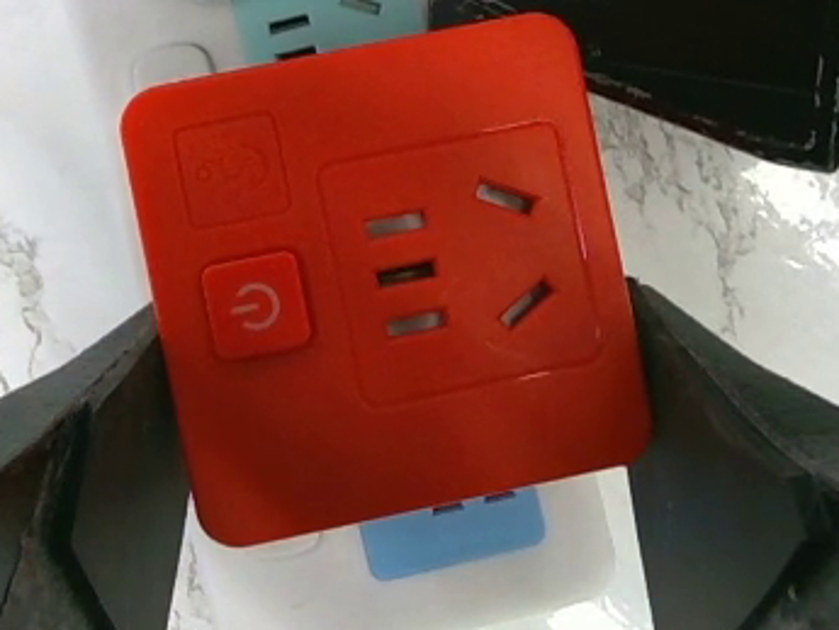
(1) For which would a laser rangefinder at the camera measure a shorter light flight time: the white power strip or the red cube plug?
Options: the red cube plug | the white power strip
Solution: the red cube plug
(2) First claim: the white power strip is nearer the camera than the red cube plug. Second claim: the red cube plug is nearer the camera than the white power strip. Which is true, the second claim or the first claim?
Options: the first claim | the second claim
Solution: the second claim
